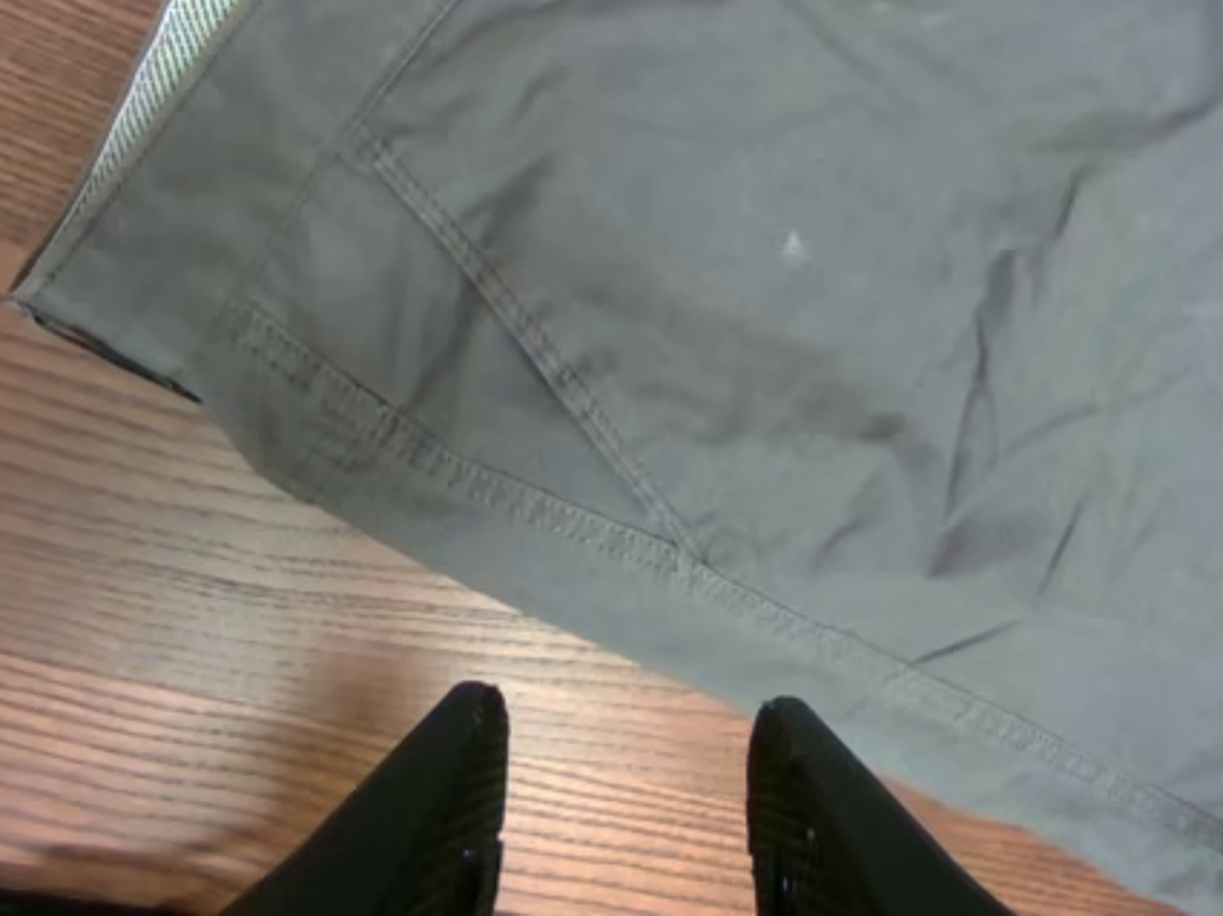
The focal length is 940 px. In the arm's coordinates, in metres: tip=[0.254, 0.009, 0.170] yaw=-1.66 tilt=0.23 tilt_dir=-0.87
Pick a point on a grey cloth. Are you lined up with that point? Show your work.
Grey cloth: at (856, 268)
Where the gripper would land: (534, 350)
Error right in the image ≈ 0.091 m
Error up in the image ≈ 0.020 m
Image right, in the arm's axes = (cos(yaw), sin(yaw)) = (cos(-1.66), sin(-1.66)) = (-0.089, -0.996)
Image up, in the arm's axes = (-sin(yaw), cos(yaw)) = (0.996, -0.089)
Move = error right * image right + error up * image up = 0.091 * (-0.089, -0.996) + 0.020 * (0.996, -0.089) = (0.012, -0.092) m
Target = tip + move = (0.254, 0.009) + (0.012, -0.092) = (0.266, -0.083) m
Distance to move = sqrt(0.012^2 + (-0.092)^2) = 0.093 m
Lined up (within 0.02 m)? 0.093 >= 0.02, so no
